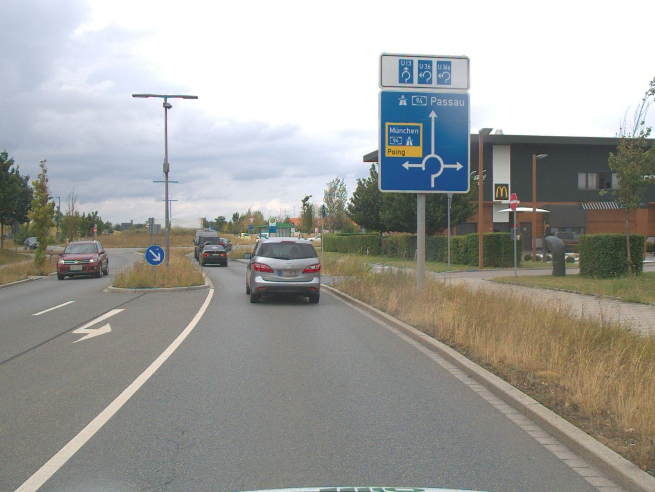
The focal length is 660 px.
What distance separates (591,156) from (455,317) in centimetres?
5287

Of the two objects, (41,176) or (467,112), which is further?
(41,176)

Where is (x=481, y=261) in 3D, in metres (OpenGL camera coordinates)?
(6.83, -0.67, -29.24)

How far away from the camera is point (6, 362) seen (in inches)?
334

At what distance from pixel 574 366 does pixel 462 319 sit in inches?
125

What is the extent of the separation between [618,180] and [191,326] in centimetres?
1592

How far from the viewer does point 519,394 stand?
630cm

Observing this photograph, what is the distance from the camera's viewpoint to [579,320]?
10.7 meters

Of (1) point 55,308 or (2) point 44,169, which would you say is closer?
(1) point 55,308

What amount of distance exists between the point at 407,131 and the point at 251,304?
600cm

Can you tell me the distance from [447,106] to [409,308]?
6737 millimetres

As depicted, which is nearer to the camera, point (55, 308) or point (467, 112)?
point (55, 308)

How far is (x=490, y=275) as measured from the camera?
85.2 feet

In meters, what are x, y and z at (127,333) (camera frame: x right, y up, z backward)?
(-3.40, -1.41, -11.27)

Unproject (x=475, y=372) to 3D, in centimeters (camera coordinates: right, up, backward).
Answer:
(171, -139, -761)

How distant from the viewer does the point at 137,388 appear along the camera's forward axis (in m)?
7.04

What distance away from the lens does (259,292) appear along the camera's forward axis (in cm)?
1559

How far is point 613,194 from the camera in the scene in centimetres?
2191

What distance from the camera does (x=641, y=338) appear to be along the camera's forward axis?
9.05m

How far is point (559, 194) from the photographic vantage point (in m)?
57.7

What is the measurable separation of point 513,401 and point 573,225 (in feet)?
176

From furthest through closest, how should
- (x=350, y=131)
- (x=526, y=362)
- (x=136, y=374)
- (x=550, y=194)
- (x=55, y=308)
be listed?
(x=550, y=194) → (x=350, y=131) → (x=55, y=308) → (x=136, y=374) → (x=526, y=362)

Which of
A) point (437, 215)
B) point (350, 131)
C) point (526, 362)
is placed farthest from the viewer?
point (437, 215)
